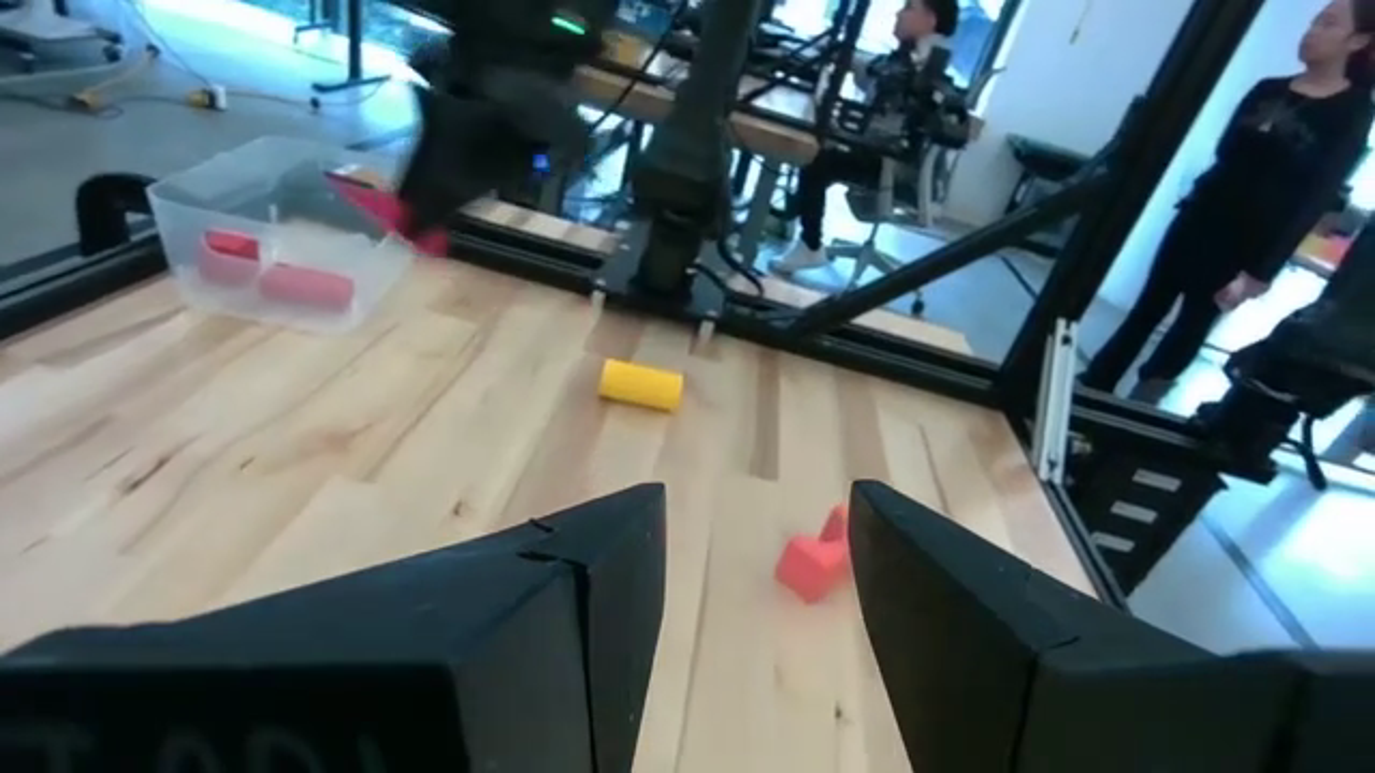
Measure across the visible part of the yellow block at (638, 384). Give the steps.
Real span ≈ 6.0 cm
Edge pixels: (603, 377), (681, 394)
Span in the image = √((681 - 603)² + (394 - 377)²) = 80 px
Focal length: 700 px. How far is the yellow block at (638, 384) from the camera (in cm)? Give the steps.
Distance from the camera = focal length · real span / span in the image = 700 · 6.0 / 80 = 52.5 cm
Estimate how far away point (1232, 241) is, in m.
2.541
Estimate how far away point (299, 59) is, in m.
4.130
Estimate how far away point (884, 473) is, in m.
0.545
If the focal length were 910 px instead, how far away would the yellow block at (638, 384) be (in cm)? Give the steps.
Distance from the camera = focal length · real span / span in the image = 910 · 6.0 / 80 = 68.2 cm
